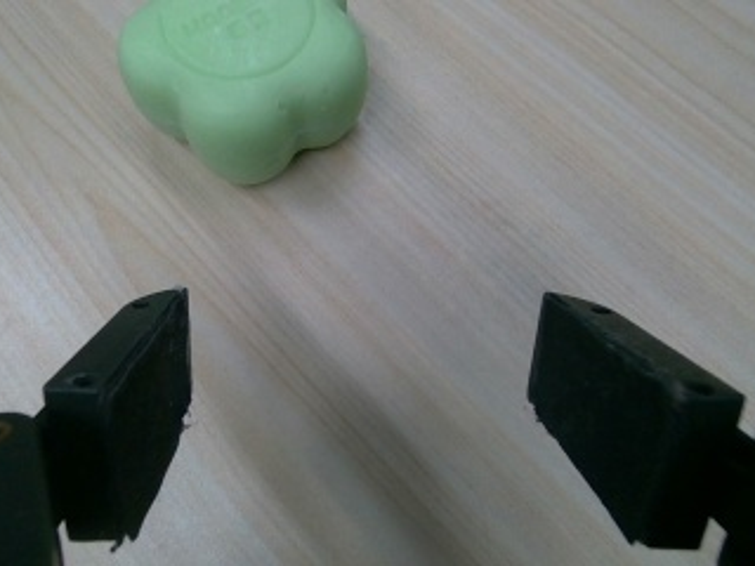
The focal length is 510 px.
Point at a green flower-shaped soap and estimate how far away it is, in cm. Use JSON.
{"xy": [244, 69], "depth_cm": 12.2}
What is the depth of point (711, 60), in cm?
16.0
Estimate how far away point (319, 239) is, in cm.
14.9
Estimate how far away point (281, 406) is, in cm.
13.8
